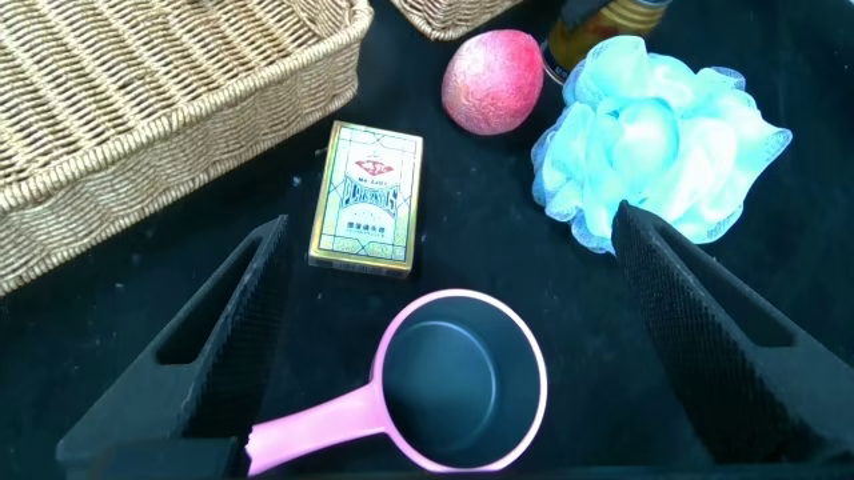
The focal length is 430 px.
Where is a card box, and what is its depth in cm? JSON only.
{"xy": [367, 198], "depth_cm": 26.6}
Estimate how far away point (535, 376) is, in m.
0.22
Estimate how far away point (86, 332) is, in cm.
22.3
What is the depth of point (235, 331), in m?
0.08
